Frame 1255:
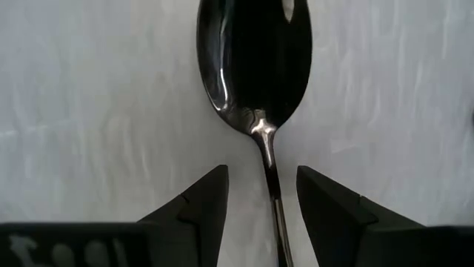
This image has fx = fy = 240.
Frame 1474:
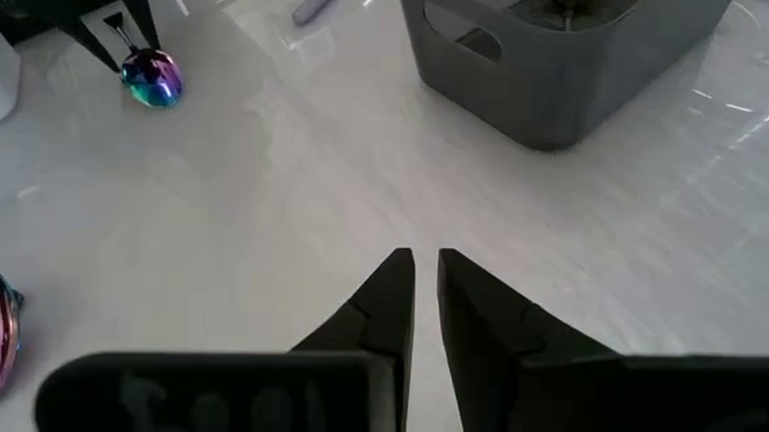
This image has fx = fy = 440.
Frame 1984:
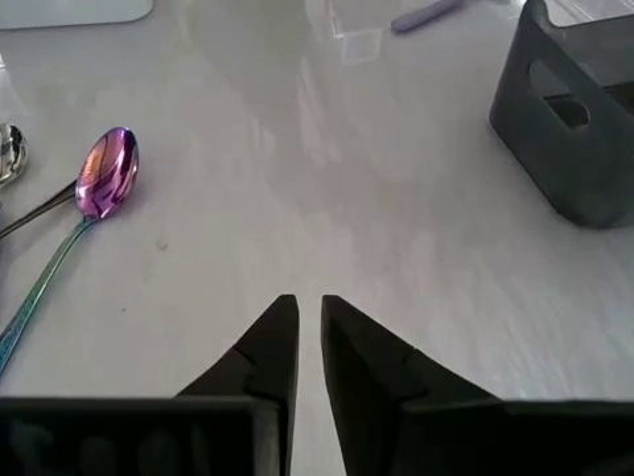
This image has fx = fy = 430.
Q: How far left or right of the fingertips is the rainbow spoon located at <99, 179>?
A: Best guess: 12.3 cm left.
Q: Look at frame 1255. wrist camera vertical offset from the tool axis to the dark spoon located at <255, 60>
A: Go 5.0 cm up.
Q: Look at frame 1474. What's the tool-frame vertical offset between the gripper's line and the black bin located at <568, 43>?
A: Go 5.1 cm up.
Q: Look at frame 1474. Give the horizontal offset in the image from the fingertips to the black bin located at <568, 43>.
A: My estimate is 6.5 cm right.
